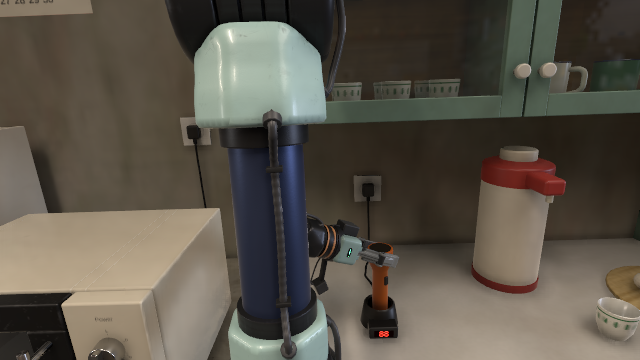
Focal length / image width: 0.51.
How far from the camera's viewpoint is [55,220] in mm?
742

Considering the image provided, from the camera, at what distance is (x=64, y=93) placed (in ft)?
3.18

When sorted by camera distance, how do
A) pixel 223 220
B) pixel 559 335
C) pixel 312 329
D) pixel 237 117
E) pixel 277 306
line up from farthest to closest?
1. pixel 223 220
2. pixel 559 335
3. pixel 312 329
4. pixel 277 306
5. pixel 237 117

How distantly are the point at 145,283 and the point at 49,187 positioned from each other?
0.83 m

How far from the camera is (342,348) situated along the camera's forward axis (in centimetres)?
67.3

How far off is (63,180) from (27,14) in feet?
1.55

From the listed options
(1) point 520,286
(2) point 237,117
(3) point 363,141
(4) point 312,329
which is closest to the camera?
(2) point 237,117

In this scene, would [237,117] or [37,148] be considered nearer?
[237,117]

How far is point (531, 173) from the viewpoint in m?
0.73

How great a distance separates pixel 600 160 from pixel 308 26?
1168mm

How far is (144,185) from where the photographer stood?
104.5 cm

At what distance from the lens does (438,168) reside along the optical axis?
1.02 metres

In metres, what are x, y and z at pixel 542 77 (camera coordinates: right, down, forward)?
(0.444, -0.205, 0.665)

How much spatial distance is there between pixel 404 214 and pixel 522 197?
1.204ft

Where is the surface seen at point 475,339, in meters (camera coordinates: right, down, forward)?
(0.319, 0.327, 0.684)

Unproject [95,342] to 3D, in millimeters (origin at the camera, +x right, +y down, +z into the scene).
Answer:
(-311, 225, 462)

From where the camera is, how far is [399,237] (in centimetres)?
108.8

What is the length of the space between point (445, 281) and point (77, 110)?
1.16 meters

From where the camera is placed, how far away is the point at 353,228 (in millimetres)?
641

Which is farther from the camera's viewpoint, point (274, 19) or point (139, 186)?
point (139, 186)

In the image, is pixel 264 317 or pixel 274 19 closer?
pixel 274 19

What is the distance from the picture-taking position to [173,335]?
53.0 centimetres

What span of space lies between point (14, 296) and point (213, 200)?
1.984 ft
